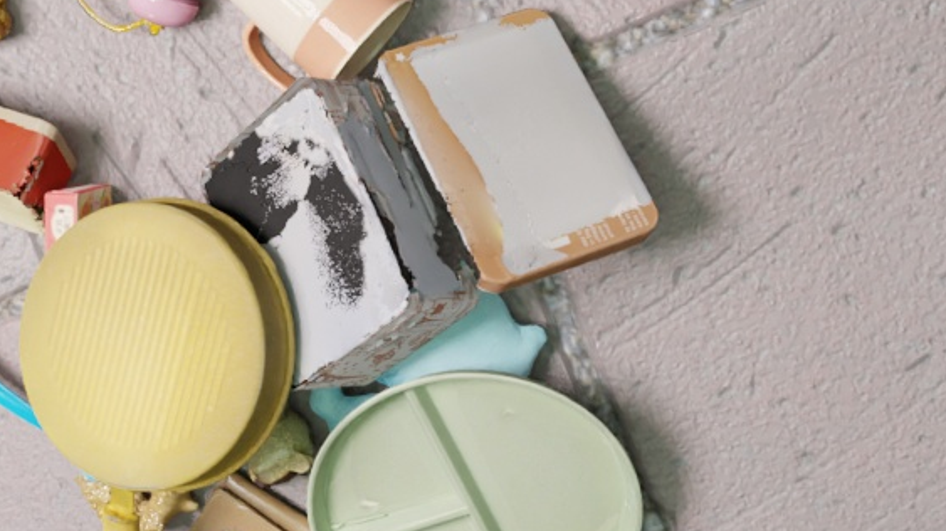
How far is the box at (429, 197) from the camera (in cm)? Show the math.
Edge pixels: (295, 385), (652, 196)
Physical size ≈ 26.2 cm
Apparent size = √((652 − 295)² + (385 − 196)²) = 404 px
Focal length ≈ 1540 px
Depth = focal length × physical size ÷ apparent size = 1540 × 26.2 ÷ 404 = 99.9 cm
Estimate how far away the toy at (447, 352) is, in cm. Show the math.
Edge pixels: (308, 392), (545, 330)
Physical size ≈ 17.1 cm
Apparent size = √((545 − 308)² + (392 − 330)²) = 245 px
Depth = focal length × physical size ÷ apparent size = 1540 × 17.1 ÷ 245 = 107.5 cm
